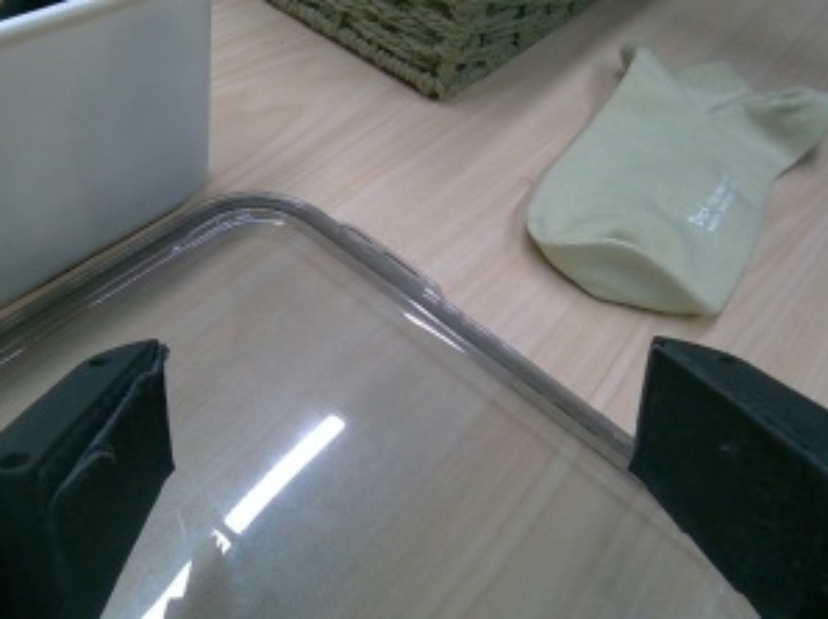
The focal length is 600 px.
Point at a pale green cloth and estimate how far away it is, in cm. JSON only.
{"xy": [648, 201], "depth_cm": 22.8}
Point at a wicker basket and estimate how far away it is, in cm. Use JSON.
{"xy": [437, 43], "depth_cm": 23.5}
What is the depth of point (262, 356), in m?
0.17
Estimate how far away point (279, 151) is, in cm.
22.2
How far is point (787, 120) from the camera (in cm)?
25.6
